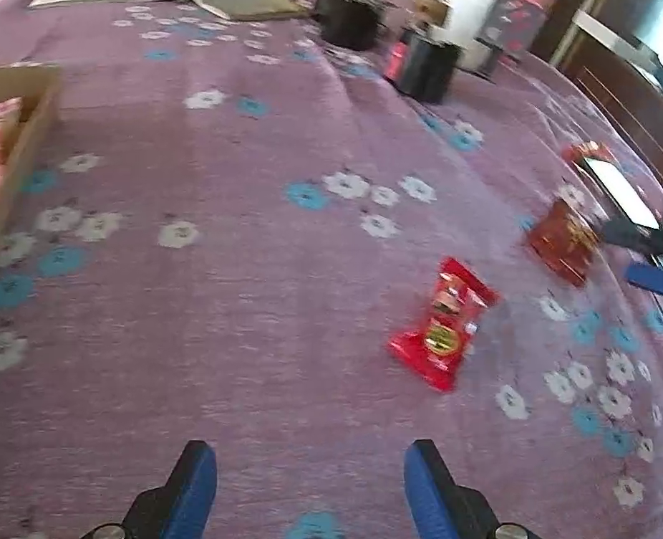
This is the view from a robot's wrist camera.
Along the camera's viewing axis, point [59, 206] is seven inches out.
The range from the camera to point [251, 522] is five inches.
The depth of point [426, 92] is fourteen inches.
